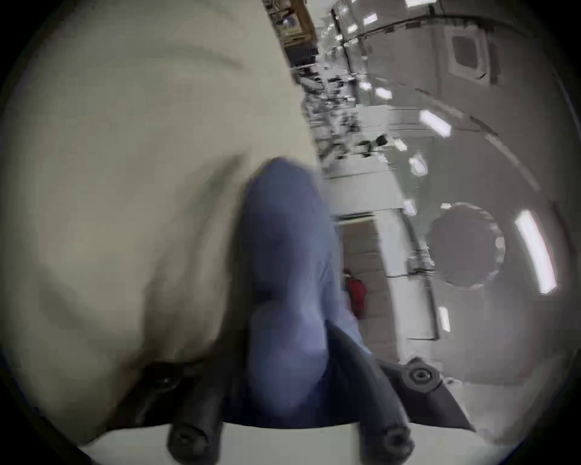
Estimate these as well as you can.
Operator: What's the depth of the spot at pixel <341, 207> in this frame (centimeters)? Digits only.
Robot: 298.8
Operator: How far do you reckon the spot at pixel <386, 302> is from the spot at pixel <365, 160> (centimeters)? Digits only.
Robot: 341.0
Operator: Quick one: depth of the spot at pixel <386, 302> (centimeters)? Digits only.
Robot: 89.6
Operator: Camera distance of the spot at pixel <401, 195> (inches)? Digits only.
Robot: 106.5
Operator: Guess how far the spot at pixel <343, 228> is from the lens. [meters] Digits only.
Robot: 1.405
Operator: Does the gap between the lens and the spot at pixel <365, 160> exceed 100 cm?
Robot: Yes.
